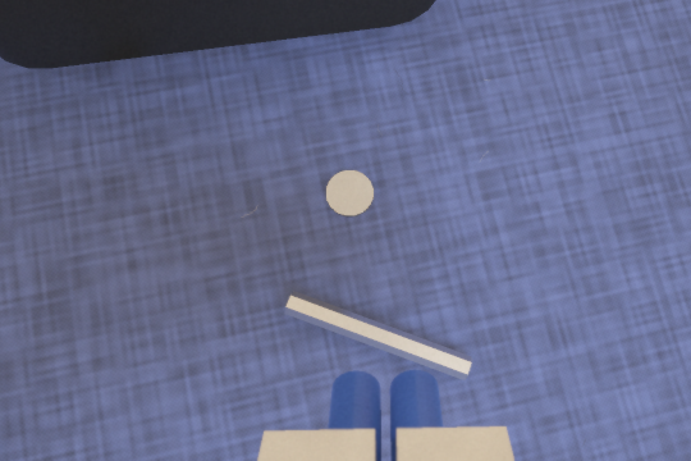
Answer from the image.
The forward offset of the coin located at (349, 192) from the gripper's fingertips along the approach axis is 4.7in.
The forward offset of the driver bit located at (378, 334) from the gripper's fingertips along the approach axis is 3.0in.
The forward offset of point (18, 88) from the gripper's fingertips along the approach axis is 5.8in.
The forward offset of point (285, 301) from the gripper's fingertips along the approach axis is 3.6in.
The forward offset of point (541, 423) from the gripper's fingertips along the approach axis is 2.5in.
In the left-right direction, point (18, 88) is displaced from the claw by 6.0in to the left.
